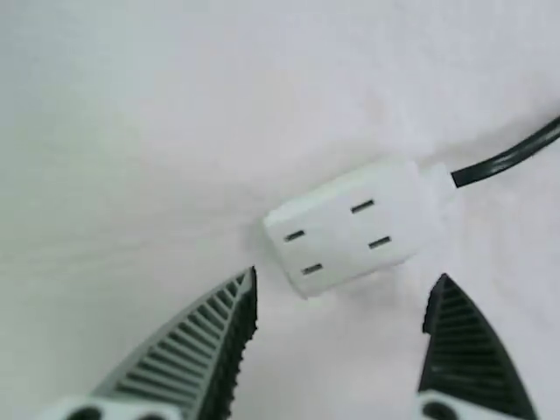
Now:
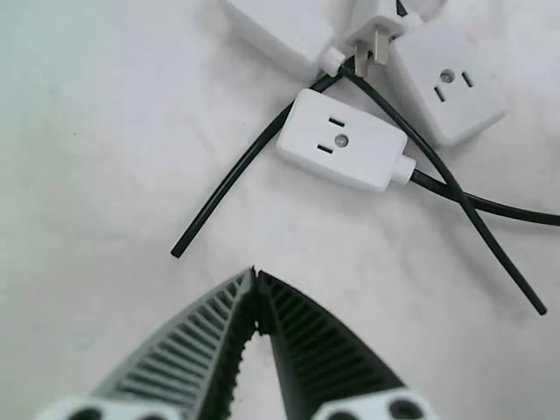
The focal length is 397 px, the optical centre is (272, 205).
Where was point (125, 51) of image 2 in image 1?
out of view
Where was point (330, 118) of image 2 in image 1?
moved
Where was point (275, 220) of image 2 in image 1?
out of view
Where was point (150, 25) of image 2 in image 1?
out of view
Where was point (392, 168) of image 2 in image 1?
moved
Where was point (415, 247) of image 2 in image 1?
out of view
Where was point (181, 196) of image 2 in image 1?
out of view
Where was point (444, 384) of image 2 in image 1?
out of view
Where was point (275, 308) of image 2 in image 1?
on the gripper
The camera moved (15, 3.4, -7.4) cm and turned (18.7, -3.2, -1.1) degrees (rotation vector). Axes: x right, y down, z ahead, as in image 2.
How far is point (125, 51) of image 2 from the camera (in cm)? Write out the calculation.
Match in image 1: out of view, so can't triangulate
Depth ≈ 17.3 cm
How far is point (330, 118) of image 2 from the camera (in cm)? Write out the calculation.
Match in image 1: it moved, so can't triangulate
Depth ≈ 15.5 cm
